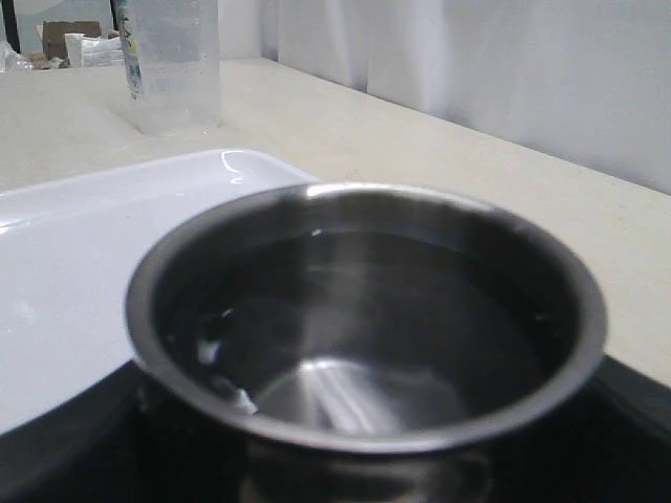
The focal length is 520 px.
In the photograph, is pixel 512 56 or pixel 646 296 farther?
pixel 512 56

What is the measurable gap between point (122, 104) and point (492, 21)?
0.331 m

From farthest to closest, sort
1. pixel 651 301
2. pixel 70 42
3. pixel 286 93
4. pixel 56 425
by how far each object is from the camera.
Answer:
1. pixel 70 42
2. pixel 286 93
3. pixel 651 301
4. pixel 56 425

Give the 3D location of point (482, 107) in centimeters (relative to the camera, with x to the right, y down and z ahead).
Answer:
(13.0, -10.9, 45.7)

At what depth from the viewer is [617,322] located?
0.708 ft

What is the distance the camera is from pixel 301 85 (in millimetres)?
589

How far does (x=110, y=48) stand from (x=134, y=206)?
2706 mm

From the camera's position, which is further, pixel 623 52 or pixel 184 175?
pixel 623 52

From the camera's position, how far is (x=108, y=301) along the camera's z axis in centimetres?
20.8

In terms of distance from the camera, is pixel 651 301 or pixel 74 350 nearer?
pixel 74 350

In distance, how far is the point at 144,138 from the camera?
392 millimetres

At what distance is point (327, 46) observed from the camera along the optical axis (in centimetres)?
60.3

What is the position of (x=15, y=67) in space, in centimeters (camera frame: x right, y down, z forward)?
(-168.7, -86.3, 275.1)

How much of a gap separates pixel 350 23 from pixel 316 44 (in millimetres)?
70

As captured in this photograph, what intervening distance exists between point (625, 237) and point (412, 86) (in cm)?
27.8

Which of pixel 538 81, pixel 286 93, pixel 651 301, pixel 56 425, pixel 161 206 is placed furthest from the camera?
pixel 286 93

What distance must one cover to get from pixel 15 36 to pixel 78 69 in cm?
336.3

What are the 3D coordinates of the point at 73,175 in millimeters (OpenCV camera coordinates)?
(-161, -34, 321)

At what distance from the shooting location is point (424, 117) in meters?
0.490

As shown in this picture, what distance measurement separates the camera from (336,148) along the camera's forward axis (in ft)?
1.301

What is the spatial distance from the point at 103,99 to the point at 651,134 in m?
0.455

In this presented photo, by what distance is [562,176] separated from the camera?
0.366 metres

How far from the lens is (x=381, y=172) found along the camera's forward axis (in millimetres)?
356
